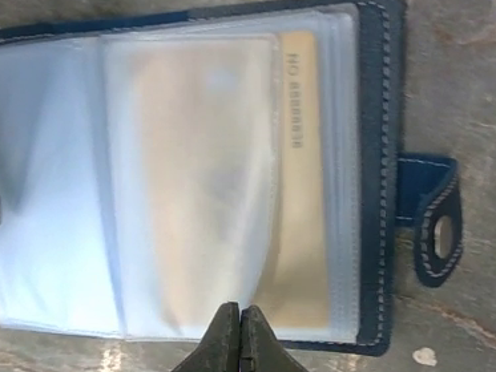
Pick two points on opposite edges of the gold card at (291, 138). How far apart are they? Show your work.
Real span ≈ 8.6 cm
Opposite edges: (291, 32), (291, 327)
Span in pixels = 327 − 32 = 295 px
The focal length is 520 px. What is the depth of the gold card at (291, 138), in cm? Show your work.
Depth = focal length × real span ÷ span in pixels = 520 × 8.6 ÷ 295 = 15.2 cm
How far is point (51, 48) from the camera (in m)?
0.157
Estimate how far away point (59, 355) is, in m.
0.203
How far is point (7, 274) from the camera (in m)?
0.190
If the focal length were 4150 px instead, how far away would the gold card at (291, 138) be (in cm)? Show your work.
Depth = focal length × real span ÷ span in pixels = 4150 × 8.6 ÷ 295 = 121.0 cm
